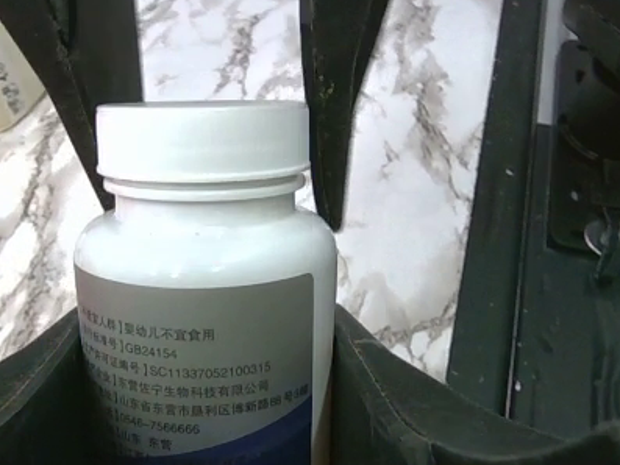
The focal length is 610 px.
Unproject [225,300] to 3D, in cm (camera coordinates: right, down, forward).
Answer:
(-1.3, 1.1, 9.5)

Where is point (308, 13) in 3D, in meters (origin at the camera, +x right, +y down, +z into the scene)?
(0.000, -0.038, 0.106)

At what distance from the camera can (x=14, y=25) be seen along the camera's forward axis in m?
0.105

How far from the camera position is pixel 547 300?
1.257 ft

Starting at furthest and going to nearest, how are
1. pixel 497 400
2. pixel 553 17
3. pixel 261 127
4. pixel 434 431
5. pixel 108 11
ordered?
1. pixel 553 17
2. pixel 497 400
3. pixel 108 11
4. pixel 261 127
5. pixel 434 431

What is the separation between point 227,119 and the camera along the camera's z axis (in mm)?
96

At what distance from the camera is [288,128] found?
102 mm

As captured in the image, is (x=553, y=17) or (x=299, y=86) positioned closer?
(x=299, y=86)

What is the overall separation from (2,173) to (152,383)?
0.411 metres

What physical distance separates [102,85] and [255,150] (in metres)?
0.045

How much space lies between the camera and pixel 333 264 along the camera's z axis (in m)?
0.112

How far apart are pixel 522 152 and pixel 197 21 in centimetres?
29.9

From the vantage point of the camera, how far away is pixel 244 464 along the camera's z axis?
0.337 feet

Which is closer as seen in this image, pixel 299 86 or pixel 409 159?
pixel 409 159

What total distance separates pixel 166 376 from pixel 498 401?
290 mm

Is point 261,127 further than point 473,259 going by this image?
No

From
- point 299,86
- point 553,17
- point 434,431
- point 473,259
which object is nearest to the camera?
point 434,431

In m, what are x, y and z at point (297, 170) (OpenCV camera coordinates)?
(-0.002, -0.011, 0.105)

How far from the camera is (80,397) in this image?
0.113 meters

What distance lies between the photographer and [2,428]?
76 mm

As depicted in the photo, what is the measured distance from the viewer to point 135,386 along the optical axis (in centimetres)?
9.9

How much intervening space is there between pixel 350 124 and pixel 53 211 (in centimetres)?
36.1

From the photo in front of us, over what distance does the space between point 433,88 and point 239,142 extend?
1.369ft
